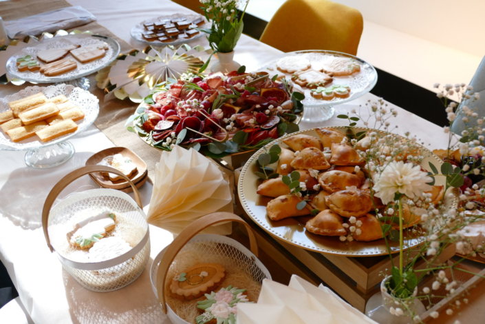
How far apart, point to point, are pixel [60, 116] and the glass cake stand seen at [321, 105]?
0.52 m
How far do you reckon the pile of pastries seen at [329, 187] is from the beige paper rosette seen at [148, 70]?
0.72 m
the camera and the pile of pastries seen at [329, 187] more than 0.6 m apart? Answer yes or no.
yes
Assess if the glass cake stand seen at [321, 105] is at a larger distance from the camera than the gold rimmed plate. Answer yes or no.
yes
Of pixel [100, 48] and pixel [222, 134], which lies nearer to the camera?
pixel [222, 134]
